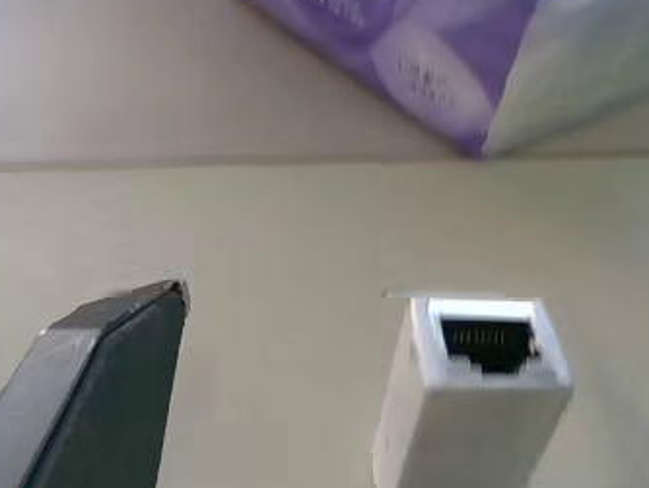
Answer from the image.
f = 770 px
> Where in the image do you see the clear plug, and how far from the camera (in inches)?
I'd need a view that shows the clear plug, and this one doesn't.
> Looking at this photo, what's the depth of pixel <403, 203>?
7.5 in
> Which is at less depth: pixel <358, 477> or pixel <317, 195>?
pixel <358, 477>
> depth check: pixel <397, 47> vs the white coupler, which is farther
pixel <397, 47>
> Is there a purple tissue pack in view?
yes
